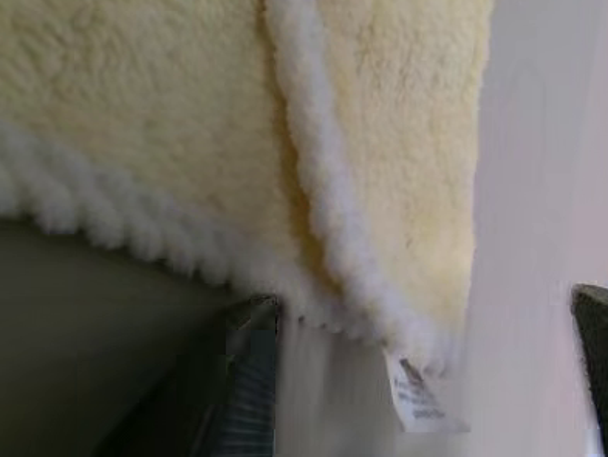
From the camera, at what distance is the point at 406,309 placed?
0.409 ft

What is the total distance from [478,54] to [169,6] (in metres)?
0.10

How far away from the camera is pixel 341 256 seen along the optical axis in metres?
0.10

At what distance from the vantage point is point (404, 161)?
4.82 inches

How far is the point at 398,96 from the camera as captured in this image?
118 millimetres

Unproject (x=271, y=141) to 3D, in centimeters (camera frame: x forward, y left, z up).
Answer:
(9.4, 0.5, 1.3)

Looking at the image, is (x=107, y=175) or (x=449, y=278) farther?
(x=449, y=278)

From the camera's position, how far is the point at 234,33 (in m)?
0.09

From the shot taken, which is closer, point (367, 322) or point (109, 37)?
point (109, 37)

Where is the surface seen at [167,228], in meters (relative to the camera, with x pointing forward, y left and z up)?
(0.081, 0.017, 0.000)

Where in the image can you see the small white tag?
(415, 394)

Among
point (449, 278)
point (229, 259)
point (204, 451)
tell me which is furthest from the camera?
point (449, 278)

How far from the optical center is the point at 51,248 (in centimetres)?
7.1

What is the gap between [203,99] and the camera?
85mm

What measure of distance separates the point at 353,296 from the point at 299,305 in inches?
0.51

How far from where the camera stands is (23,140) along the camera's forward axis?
6.8 cm

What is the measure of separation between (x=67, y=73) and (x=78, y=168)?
0.033 ft
